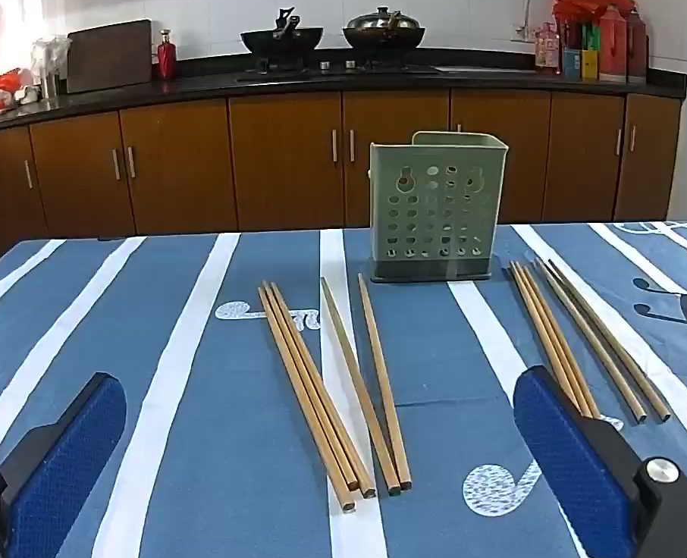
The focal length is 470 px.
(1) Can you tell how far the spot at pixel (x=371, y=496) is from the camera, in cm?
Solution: Approx. 25.1 cm.
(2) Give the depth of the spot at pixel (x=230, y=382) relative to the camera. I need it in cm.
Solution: Approx. 34.3 cm.
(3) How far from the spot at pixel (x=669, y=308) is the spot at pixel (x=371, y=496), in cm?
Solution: Approx. 37.9 cm.
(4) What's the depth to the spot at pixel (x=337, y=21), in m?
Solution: Approx. 1.837 m.
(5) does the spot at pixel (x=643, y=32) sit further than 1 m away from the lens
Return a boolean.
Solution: True
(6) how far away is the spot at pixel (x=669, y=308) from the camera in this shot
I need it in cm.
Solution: Approx. 41.1 cm.
